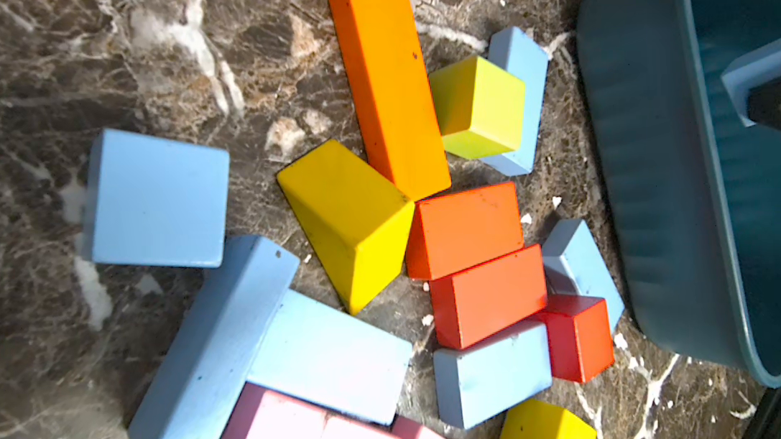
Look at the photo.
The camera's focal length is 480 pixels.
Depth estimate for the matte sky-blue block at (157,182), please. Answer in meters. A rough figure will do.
About 0.12 m
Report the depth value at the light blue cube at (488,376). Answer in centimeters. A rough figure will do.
About 20 cm
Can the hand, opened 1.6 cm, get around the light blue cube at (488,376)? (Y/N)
N
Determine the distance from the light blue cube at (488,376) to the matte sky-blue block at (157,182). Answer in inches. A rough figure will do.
About 6 in
